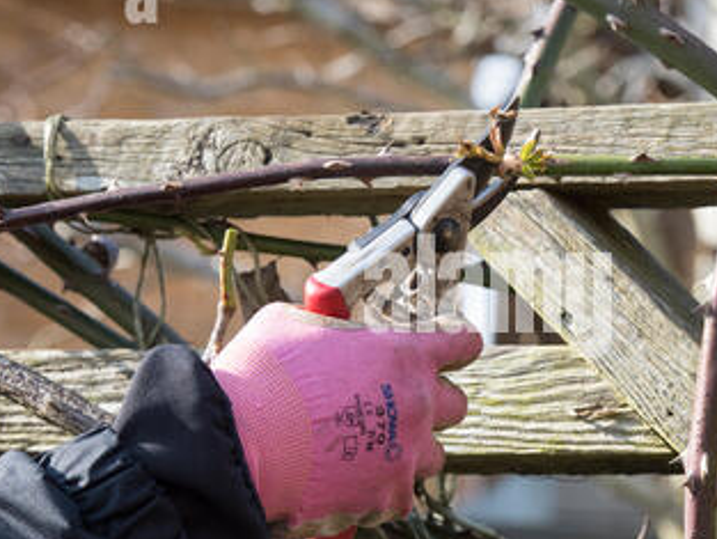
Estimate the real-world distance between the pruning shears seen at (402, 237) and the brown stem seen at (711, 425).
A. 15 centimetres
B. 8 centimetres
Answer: A. 15 centimetres
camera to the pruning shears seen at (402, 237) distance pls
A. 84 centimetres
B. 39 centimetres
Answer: A. 84 centimetres
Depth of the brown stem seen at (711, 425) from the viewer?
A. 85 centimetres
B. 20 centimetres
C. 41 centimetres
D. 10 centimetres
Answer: A. 85 centimetres
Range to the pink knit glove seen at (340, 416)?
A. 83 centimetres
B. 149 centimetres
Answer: A. 83 centimetres
